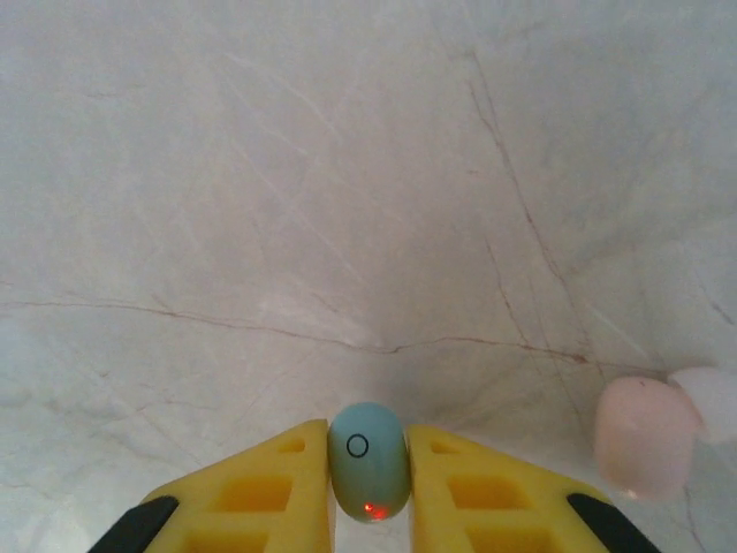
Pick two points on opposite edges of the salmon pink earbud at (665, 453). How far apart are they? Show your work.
Actual span ≈ 2.0 cm
Edges: (665, 381), (665, 498)
Span in the image = 498 - 381 = 117 px
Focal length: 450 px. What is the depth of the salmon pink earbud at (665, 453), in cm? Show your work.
Depth = focal length · actual span / span in the image = 450 · 2.0 / 117 = 7.7 cm
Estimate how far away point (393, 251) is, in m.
0.091
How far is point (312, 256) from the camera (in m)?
0.097
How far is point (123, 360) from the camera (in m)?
0.130
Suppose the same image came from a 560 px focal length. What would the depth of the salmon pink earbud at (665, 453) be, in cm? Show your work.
Depth = focal length · actual span / span in the image = 560 · 2.0 / 117 = 9.6 cm
